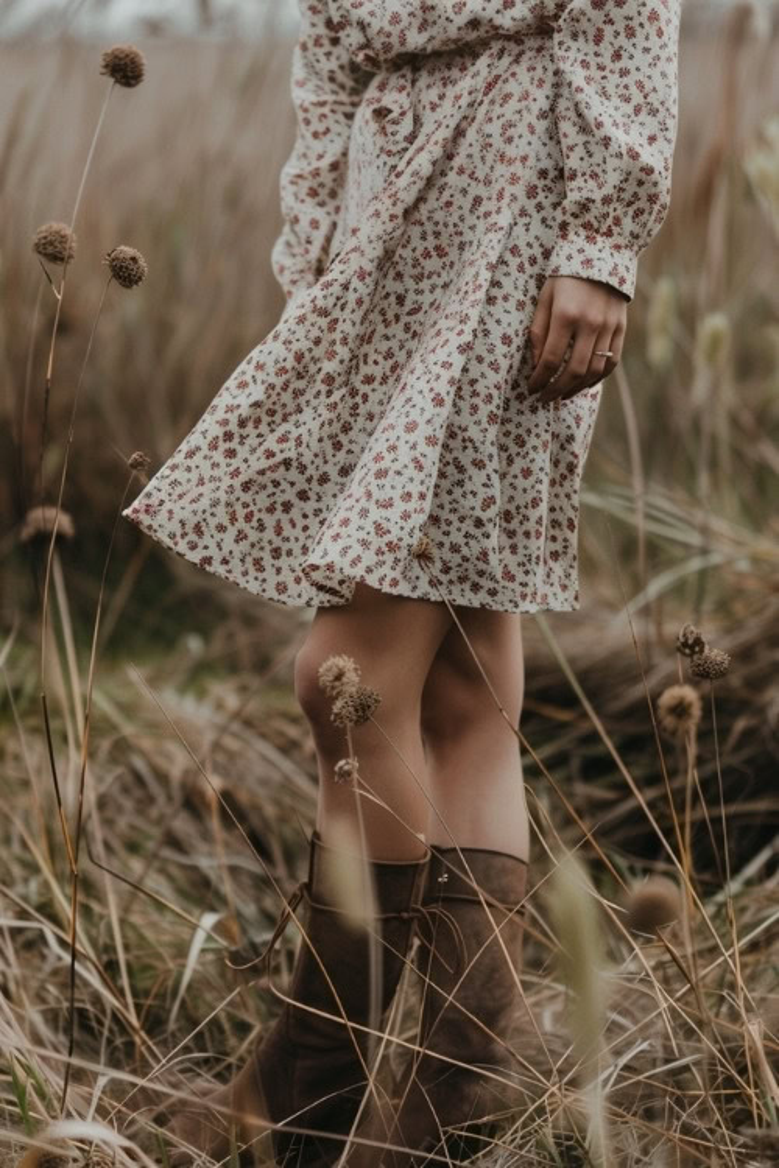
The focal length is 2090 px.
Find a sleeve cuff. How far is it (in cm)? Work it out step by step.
Location: (595, 262)
Edges: (552, 248), (634, 274)
Apparent size = √((634 − 552)² + (274 − 248)²) = 86 px
Real size ≈ 9.5 cm
Distance from the camera = focal length × real size ÷ apparent size = 2090 × 9.5 ÷ 86 = 230.9 cm
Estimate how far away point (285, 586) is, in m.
2.388
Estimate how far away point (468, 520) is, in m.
2.359
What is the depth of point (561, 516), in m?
2.487
